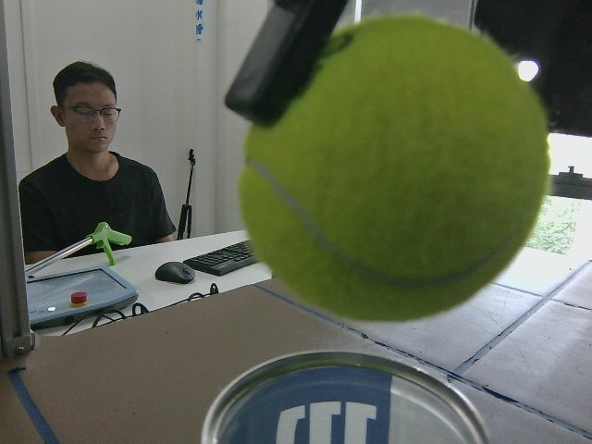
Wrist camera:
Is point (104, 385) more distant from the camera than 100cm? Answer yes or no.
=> No
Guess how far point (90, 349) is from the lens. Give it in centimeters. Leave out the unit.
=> 55.7
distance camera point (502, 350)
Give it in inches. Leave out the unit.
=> 23.9
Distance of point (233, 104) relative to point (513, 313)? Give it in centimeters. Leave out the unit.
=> 72.2
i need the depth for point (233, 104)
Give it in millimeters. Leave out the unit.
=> 179
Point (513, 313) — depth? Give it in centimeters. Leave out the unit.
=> 74.3
